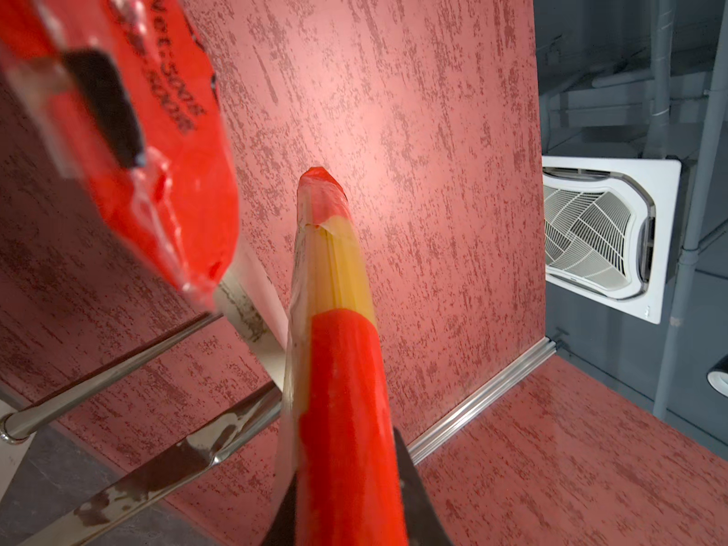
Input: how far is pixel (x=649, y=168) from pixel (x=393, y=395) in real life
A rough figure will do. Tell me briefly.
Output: 169 cm or so.
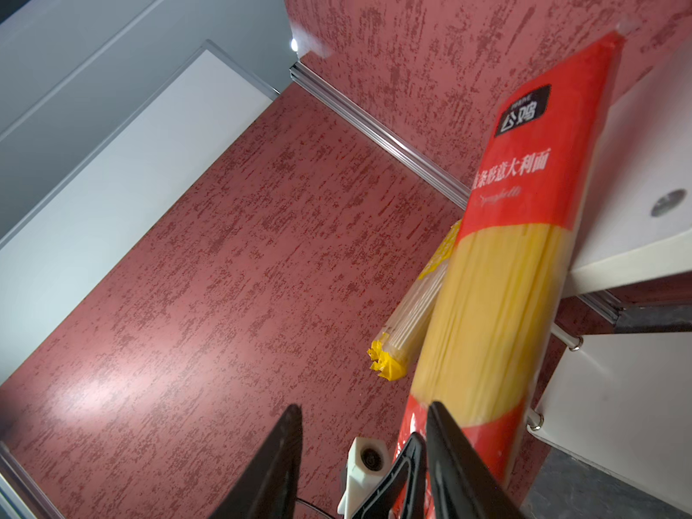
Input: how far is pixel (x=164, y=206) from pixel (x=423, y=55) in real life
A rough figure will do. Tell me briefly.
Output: 66 cm or so.
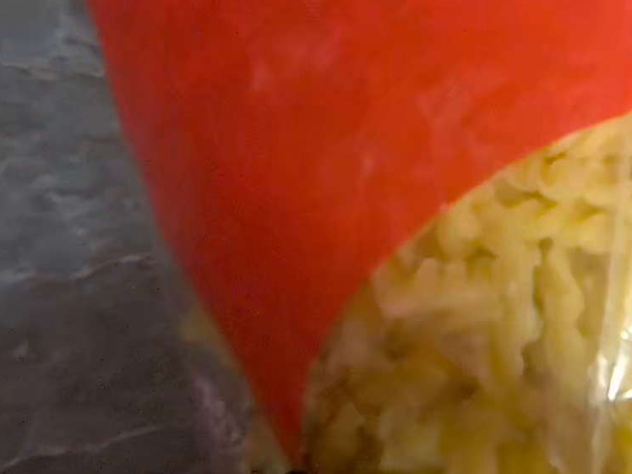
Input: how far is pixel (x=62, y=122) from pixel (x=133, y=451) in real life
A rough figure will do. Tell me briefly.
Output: 5 cm or so.
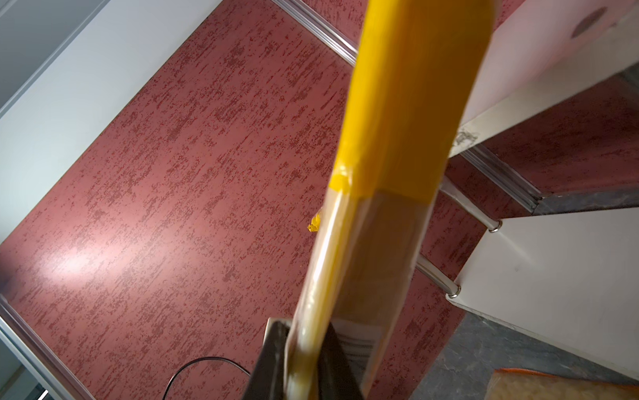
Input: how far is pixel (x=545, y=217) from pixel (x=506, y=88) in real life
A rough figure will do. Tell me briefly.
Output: 46 cm or so.
